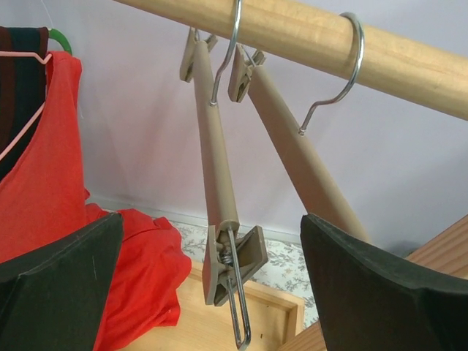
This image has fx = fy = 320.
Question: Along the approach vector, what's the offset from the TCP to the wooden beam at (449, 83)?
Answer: 5.8 centimeters

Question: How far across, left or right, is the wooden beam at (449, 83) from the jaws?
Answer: 12.0 centimeters to the right

